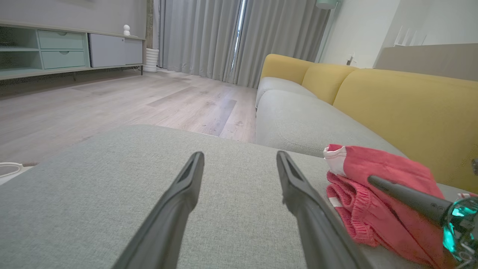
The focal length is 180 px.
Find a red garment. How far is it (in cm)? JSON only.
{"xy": [382, 222], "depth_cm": 20.9}
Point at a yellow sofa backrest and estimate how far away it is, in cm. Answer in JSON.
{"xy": [417, 107], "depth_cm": 75.3}
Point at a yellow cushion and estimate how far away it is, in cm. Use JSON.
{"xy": [324, 77], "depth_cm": 185.1}
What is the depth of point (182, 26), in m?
3.271
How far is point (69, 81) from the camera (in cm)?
174.3
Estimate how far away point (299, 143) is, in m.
0.613
